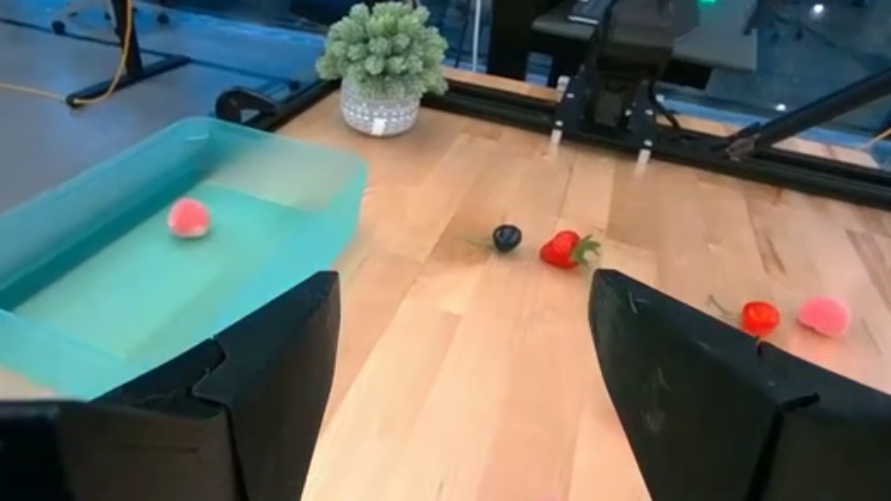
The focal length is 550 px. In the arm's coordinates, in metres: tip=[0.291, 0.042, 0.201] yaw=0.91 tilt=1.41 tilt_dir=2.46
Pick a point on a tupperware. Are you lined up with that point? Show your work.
Tupperware: pixel (68, 302)
Going straight down, the gripper lands: below the picture
Gap right in the picture ≈ -0.234 m
Gap up in the picture ≈ 0.216 m
Picture right, in the arm's axes = (cos(yaw), sin(yaw)) = (cos(0.91), sin(0.91)) = (0.614, 0.790)
Picture up, in the arm's axes = (-sin(yaw), cos(yaw)) = (-0.790, 0.614)
Move = gap right · picture right + gap up · picture up = -0.234 · (0.614, 0.790) + 0.216 · (-0.790, 0.614) = (-0.314, -0.052) m
Target = tip + move = (0.291, 0.042) + (-0.314, -0.052) = (-0.023, -0.010) m
Length of the move = √((-0.314)² + (-0.052)²) = 0.318 m
Lined up (within 0.02 m)? 0.318 ≥ 0.02, so no
